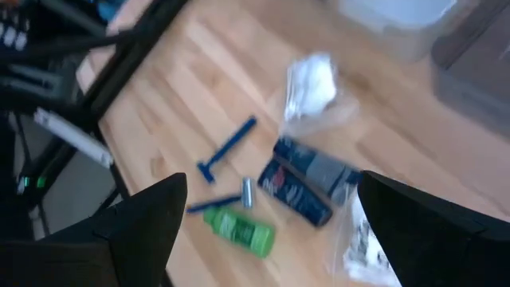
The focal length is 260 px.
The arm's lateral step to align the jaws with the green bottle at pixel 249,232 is 1.7 centimetres to the left.
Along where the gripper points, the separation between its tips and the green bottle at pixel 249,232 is 15.7 centimetres.
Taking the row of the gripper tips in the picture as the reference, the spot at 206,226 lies below it.
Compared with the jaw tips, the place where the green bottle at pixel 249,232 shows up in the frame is lower.
